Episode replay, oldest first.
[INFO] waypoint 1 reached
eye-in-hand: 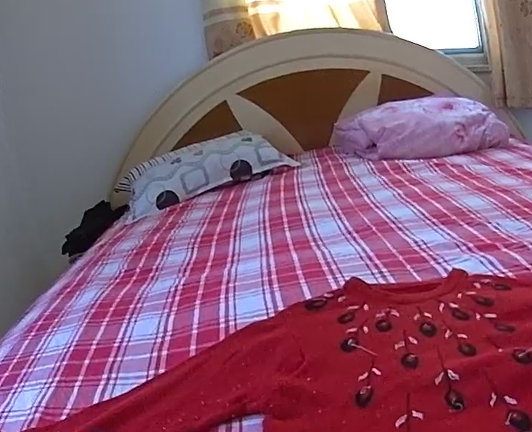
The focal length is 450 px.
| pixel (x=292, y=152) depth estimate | 6.4 ft |
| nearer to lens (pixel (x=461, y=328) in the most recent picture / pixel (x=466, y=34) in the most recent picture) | pixel (x=461, y=328) in the most recent picture |
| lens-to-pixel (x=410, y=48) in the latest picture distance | 5.9 ft |
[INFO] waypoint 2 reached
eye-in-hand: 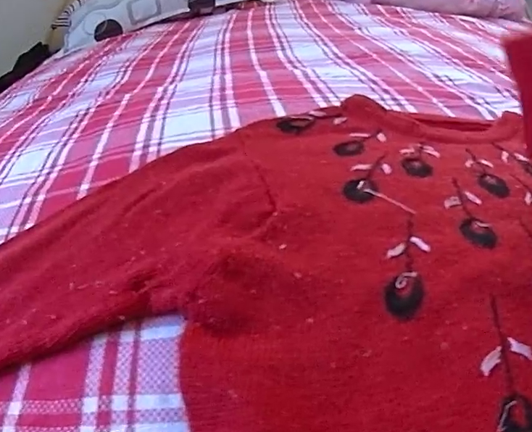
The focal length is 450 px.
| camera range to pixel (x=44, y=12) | 5.1 ft |
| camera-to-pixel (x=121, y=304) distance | 0.7 ft |
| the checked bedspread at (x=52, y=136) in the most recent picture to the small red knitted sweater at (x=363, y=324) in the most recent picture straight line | 1.4 ft |
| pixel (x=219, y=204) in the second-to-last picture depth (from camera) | 4.4 ft |
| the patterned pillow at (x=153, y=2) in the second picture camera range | 3.7 ft |
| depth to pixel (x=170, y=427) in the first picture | 1.3 ft |
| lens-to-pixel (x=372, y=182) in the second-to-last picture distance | 4.0 ft |
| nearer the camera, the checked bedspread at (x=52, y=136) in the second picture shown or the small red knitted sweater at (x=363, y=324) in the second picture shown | the small red knitted sweater |
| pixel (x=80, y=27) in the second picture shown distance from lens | 3.6 ft |
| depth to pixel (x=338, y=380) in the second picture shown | 0.5 ft |
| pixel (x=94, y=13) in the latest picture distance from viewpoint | 3.6 ft |
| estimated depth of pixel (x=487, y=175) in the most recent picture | 0.9 ft |
